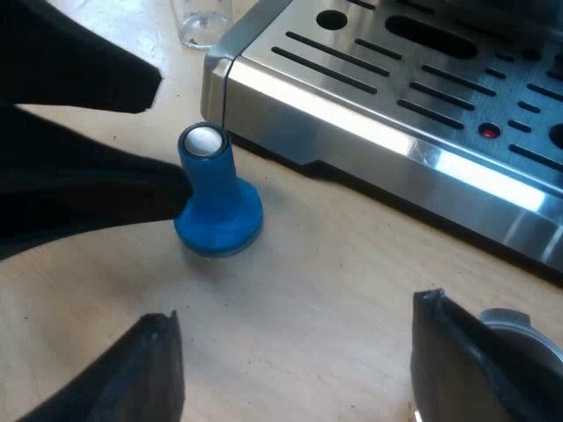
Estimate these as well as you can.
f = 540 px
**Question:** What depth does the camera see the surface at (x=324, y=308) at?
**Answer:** Approx. 0.283m.

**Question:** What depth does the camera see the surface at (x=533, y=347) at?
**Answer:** Approx. 0.206m.

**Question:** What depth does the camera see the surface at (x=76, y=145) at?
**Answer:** Approx. 0.174m.

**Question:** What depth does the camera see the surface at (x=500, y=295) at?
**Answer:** Approx. 0.288m.

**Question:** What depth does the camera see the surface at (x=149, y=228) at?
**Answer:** Approx. 0.309m.

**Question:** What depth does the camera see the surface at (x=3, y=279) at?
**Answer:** Approx. 0.292m.

